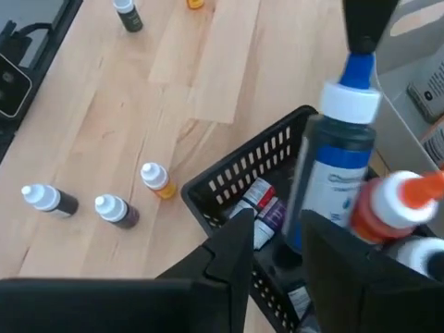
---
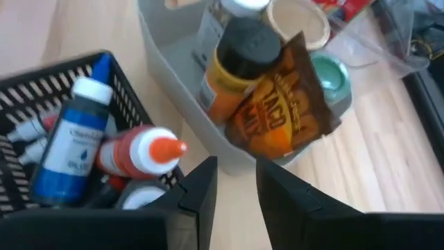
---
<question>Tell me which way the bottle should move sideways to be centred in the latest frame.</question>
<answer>right</answer>
